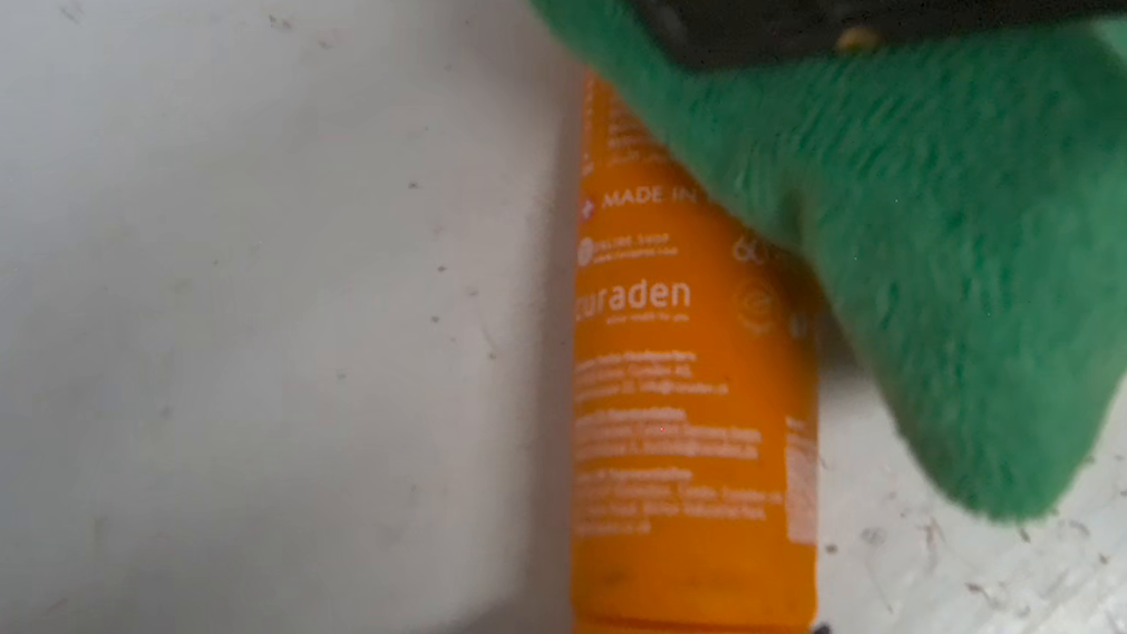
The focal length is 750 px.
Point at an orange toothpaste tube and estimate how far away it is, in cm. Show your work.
Pixel: (692, 363)
Edge pixels: (573, 487), (814, 488)
Apparent span = sqrt((814 - 573)^2 + (488 - 487)^2) = 241 px
Real span ≈ 2.9 cm
Distance = focal length * real span / apparent span = 750 * 2.9 / 241 = 9.0 cm
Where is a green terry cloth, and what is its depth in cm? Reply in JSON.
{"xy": [990, 182], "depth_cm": 6.6}
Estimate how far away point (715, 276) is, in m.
0.091
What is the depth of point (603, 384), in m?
0.092
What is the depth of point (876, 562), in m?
0.105
